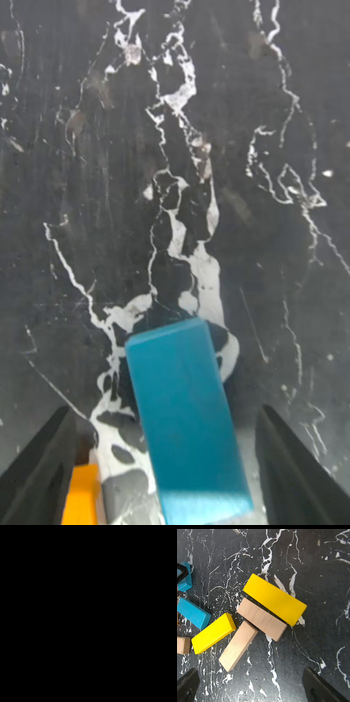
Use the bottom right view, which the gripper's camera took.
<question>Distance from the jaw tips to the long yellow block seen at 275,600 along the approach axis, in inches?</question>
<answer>Approximately 3.0in.</answer>
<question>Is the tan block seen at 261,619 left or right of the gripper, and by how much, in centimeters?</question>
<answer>Right by 1.4cm.</answer>
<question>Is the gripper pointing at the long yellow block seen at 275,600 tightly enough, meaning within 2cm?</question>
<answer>No.</answer>
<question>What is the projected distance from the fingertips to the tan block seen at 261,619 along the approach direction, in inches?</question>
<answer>Approximately 2.8in.</answer>
